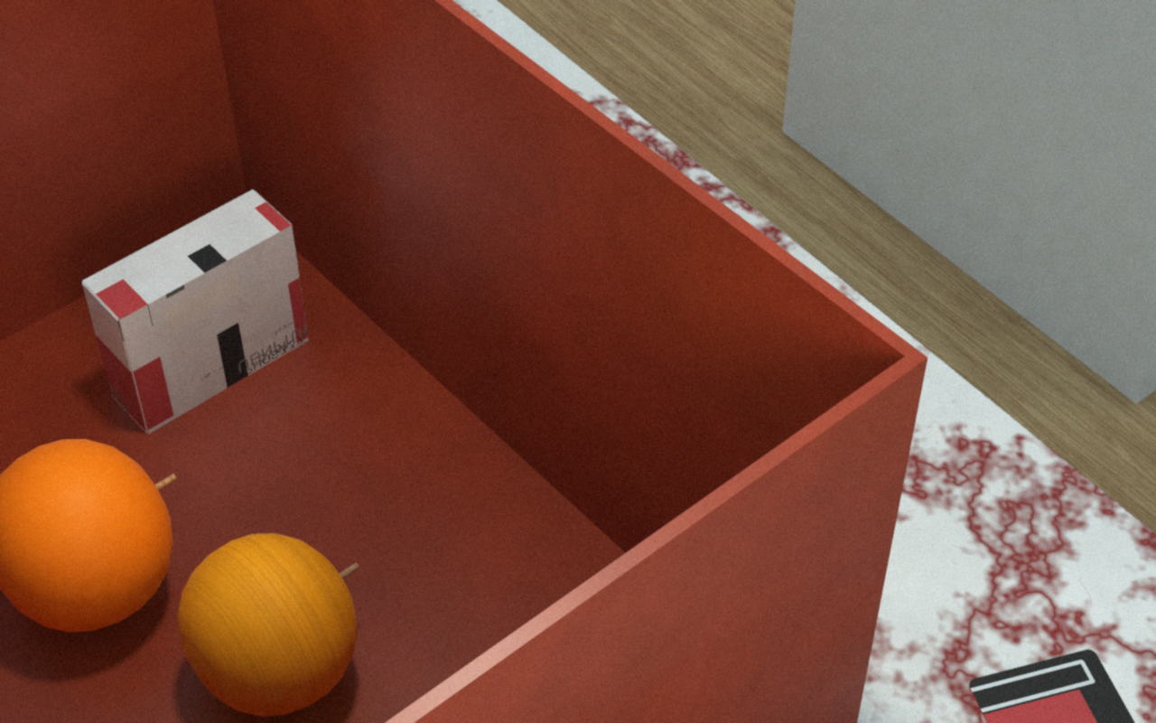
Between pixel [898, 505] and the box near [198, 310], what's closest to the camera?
pixel [898, 505]
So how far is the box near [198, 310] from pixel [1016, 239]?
1.462 m
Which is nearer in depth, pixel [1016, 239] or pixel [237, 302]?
pixel [237, 302]
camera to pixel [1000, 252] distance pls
2.159 m
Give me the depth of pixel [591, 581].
0.521 m
